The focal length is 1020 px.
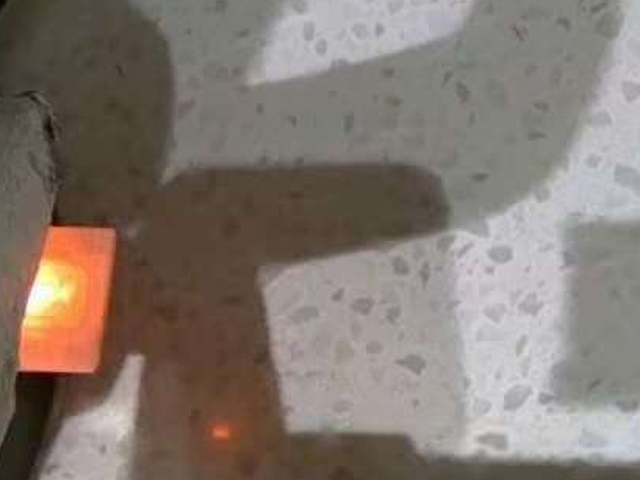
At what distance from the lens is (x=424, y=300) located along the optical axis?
15.0 centimetres

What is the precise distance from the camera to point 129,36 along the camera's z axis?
180mm

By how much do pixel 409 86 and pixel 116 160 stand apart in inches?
1.98

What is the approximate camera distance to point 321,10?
0.563 ft

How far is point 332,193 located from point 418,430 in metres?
0.039

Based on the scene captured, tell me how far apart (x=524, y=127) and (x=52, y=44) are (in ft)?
0.284

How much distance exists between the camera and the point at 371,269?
0.503 ft

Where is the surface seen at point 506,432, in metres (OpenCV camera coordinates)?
(0.026, 0.026, 0.140)

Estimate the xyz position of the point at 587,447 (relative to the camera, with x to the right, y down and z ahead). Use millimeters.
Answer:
(36, 28, 137)

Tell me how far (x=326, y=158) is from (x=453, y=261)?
2.7cm

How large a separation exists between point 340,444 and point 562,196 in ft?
0.160

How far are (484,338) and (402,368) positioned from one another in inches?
0.49

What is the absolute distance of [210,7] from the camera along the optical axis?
0.178 m

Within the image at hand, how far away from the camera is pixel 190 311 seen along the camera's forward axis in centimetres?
15.8

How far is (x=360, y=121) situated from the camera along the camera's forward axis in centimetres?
16.3

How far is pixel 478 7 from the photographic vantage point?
0.542 ft

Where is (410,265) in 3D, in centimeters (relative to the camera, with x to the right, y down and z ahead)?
(1.4, 0.3, 15.2)

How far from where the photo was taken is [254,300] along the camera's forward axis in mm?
156
